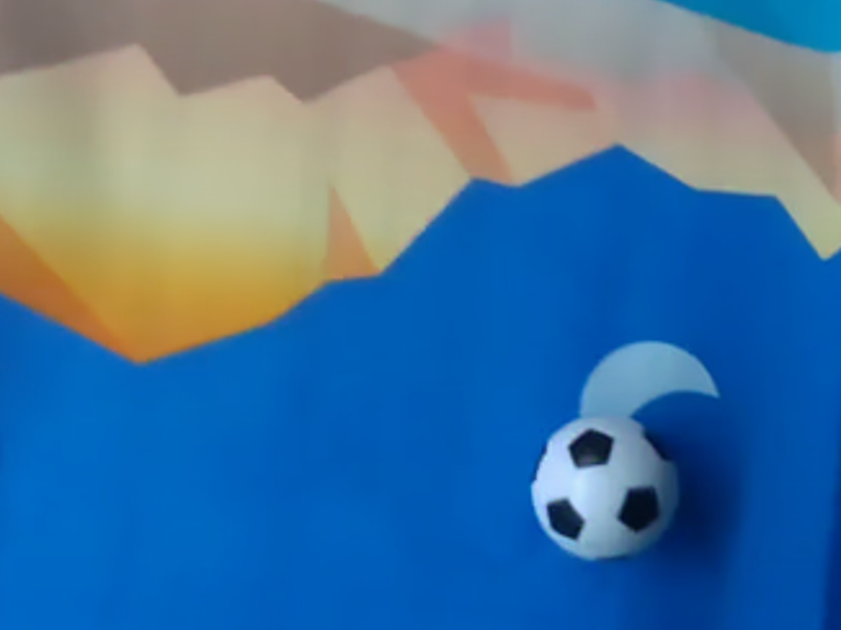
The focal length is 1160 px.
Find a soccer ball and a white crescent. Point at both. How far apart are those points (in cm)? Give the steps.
Soccer ball: pixel (607, 478), depth ~ 27.4 cm
White crescent: pixel (646, 370), depth ~ 30.1 cm
Offset across the image ~ 2.8 cm
Depth offset = 30.1 - 27.4 = 2.7 cm
Distance = sqrt(offset across the image**2 + depth offset**2) = sqrt(2.8**2 + 2.7**2) = 3.9 cm
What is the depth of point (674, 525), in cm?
29.9
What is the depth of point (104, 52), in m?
0.303
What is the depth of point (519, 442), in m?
0.301
